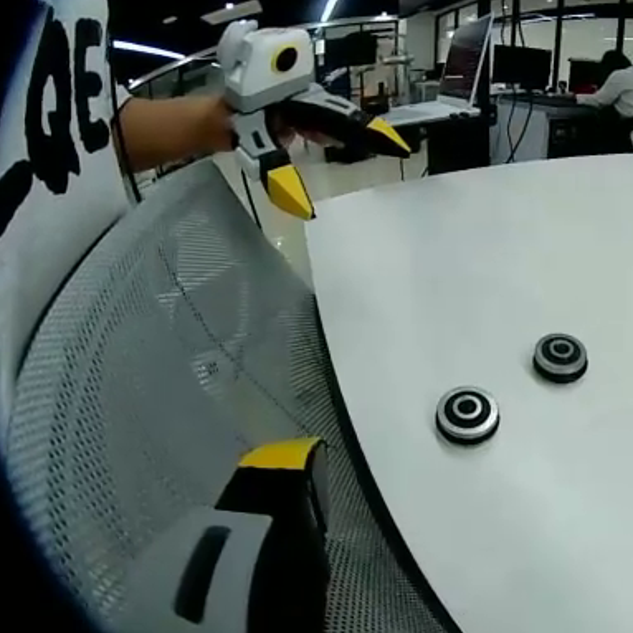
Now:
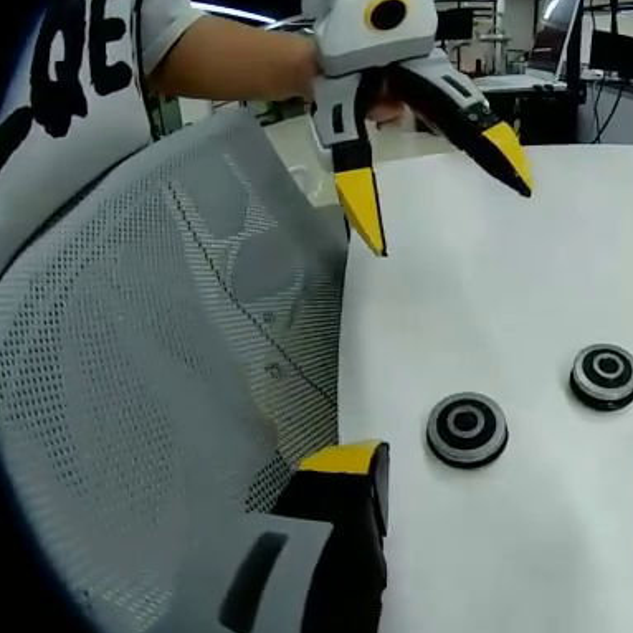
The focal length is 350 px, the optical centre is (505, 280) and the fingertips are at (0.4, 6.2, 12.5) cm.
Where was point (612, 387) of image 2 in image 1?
[567, 364]
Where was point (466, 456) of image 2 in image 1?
[472, 434]
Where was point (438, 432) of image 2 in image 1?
[447, 417]
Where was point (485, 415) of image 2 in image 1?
[480, 401]
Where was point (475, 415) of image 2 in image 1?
[473, 402]
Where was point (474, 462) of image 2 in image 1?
[477, 438]
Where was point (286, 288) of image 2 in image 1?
[266, 322]
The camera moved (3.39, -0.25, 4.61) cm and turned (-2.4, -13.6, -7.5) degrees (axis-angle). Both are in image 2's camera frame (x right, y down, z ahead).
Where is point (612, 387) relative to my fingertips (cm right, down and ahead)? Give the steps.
Same point in image 1: (567, 364)
Lens distortion: too large to triangulate
Depth ≈ 18.9 cm
Right of the camera ≈ 6.2 cm
Down from the camera ≈ 6.2 cm
Offset = (right, down, depth) − fingertips = (6.2, 6.2, 18.9) − (0.4, 6.2, 12.5) = (5.8, 0.0, 6.4) cm
Is that point where the fingertips would close? no
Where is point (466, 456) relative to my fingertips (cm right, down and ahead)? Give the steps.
Same point in image 1: (472, 434)
Lens distortion: significant, but it mostly cancels in the depth
Without the rotation = (472, 434) rotated by (2.4, 13.6, 7.5) degrees = (536, 417)
Disparity in x = 536 − 466 = 70 px
Pixels from centre = 536 − 505 = 31 px
Depth = (focal length × move right − pixels from centre × move ahead) / disparity = (350 × 3.39 − 31 × 4.61) / 70 = (1186.5 − 142.91) / 70 = 1043.59 / 70 = 14.9 cm
Right of the camera ≈ -1.8 cm
Down from the camera ≈ 8.2 cm
Offset = (right, down, depth) − fingertips = (-1.8, 8.2, 14.9) − (0.4, 6.2, 12.5) = (-2.2, 2.0, 2.4) cm
Is that point where the fingertips would close? no
